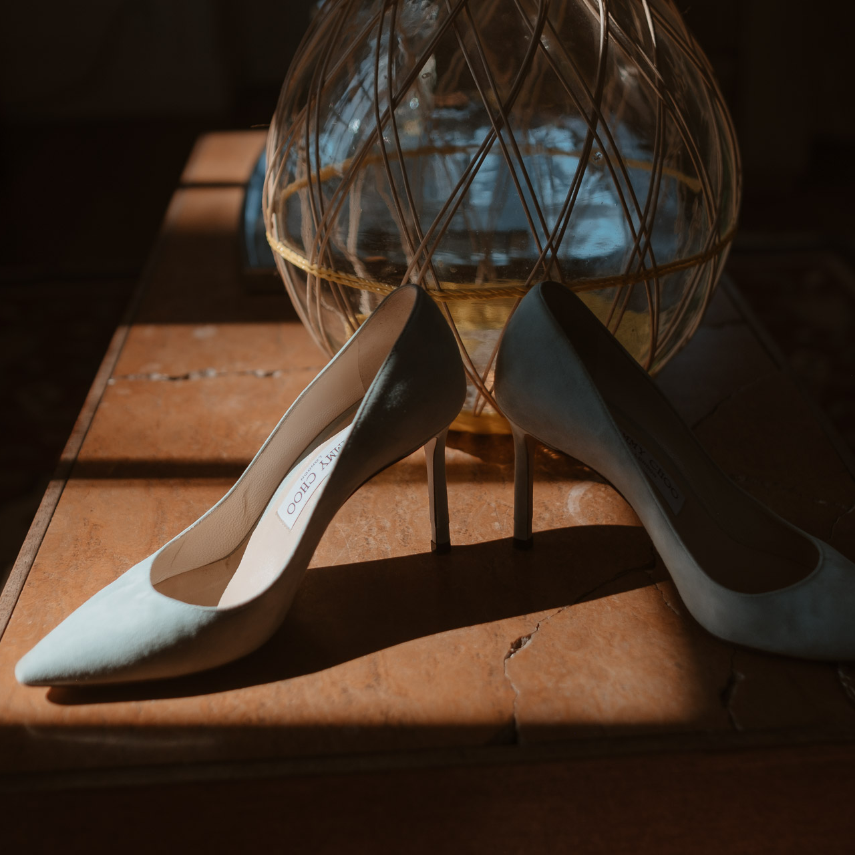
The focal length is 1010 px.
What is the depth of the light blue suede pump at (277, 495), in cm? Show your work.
Opposite edges: (27, 684), (427, 292)
Physical size ≈ 32.6 cm
Apparent size = √((427 - 27)² + (684 - 292)²) = 560 px
Depth = focal length × physical size / apparent size = 1010 × 32.6 / 560 = 58.8 cm
